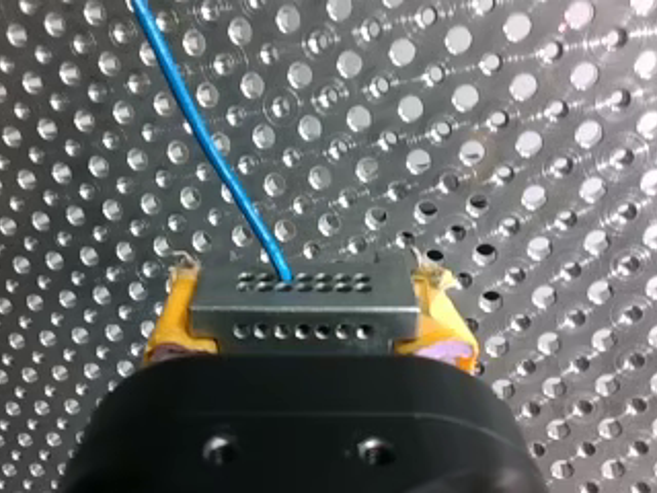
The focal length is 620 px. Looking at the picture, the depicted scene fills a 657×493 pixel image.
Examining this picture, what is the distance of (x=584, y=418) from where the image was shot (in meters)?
0.257

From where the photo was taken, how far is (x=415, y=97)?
232 mm

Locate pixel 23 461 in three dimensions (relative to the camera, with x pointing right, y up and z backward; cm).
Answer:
(-17.3, -12.2, -34.3)

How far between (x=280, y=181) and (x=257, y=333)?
0.487 ft

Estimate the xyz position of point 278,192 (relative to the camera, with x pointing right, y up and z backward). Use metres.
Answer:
(-0.021, 0.023, -0.257)

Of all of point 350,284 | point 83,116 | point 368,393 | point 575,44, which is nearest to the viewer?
point 368,393

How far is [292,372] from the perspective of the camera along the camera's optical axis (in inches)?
3.37

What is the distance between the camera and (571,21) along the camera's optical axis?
8.39 inches

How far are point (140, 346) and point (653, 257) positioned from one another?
0.738 feet

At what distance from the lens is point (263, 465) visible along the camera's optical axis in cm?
7.1

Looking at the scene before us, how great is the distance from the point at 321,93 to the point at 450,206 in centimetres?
6.6

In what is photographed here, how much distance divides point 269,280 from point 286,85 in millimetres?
140

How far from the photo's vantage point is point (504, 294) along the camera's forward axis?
24.8 cm

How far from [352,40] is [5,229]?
0.192 m

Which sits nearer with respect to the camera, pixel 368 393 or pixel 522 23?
pixel 368 393

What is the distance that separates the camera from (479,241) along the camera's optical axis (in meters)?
0.244

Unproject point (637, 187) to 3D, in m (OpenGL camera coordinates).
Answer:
(0.109, 0.021, -0.225)

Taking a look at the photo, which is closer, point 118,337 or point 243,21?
point 243,21

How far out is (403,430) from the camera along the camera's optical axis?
7.6cm

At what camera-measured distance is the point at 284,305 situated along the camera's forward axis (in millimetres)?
113

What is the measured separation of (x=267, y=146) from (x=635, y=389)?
0.575ft

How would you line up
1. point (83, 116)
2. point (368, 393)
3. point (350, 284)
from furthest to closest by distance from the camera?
point (83, 116)
point (350, 284)
point (368, 393)
